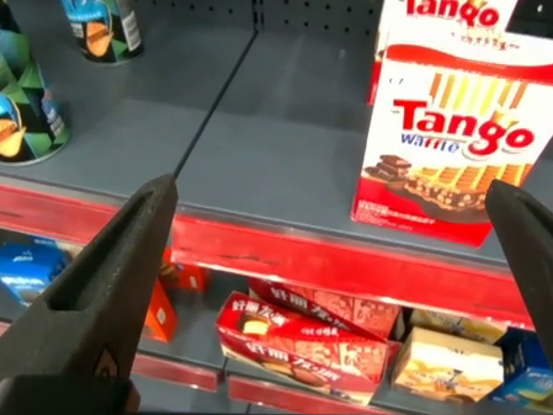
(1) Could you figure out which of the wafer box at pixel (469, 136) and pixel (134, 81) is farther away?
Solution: pixel (134, 81)
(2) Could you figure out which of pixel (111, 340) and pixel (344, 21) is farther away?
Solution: pixel (344, 21)
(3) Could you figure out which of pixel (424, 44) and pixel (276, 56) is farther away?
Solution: pixel (276, 56)
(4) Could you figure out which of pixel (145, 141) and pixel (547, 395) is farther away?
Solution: pixel (547, 395)
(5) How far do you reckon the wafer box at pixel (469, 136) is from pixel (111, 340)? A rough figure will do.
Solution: 21 centimetres
